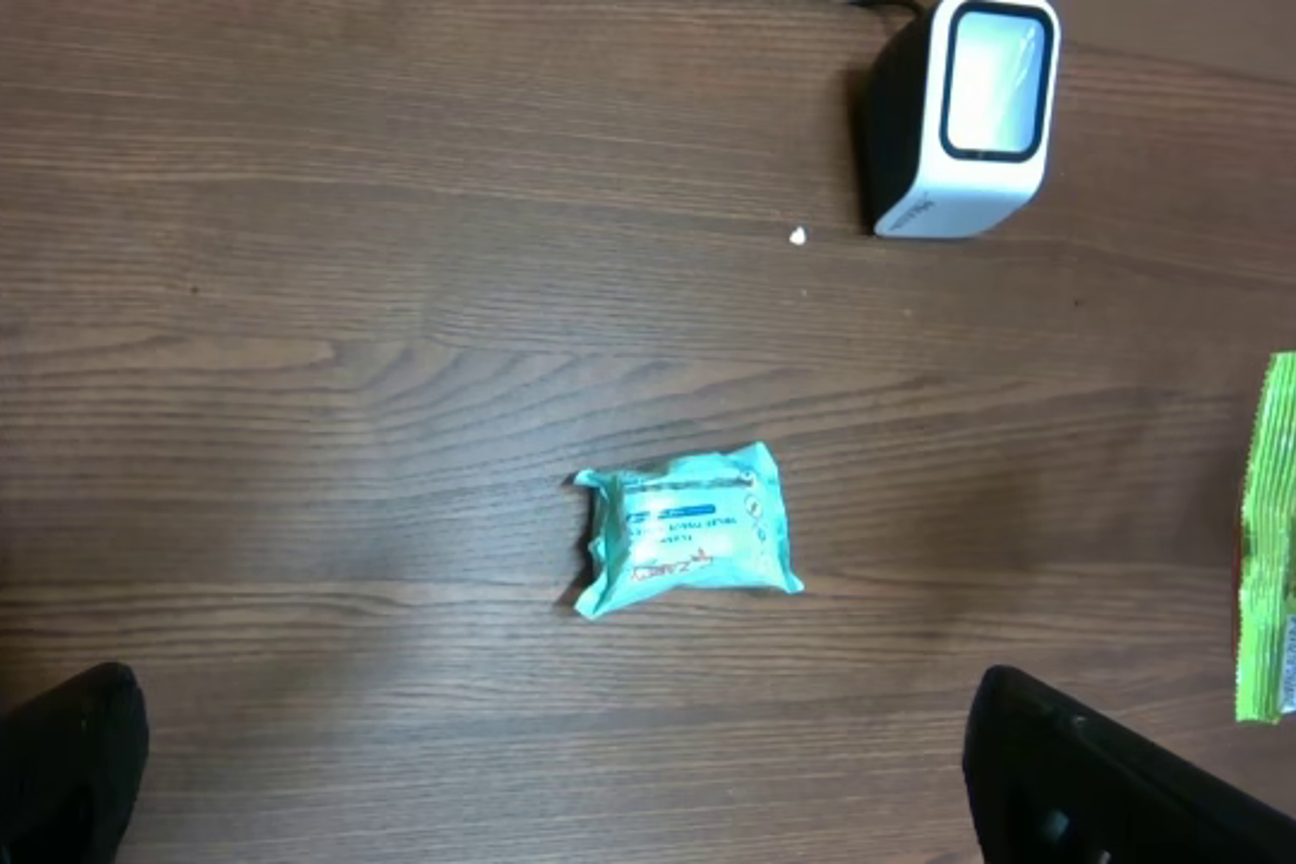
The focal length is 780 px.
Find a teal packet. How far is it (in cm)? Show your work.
Position in the image: (692, 531)
Opposite edges: (592, 540), (785, 516)
Apparent span = sqrt((785 - 592)**2 + (540 - 516)**2) = 194 px
Real span ~ 10.2 cm
Depth = focal length * real span / apparent span = 780 * 10.2 / 194 = 41.0 cm
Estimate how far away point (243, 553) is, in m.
0.383
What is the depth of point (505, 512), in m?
0.416
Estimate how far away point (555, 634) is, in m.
0.413
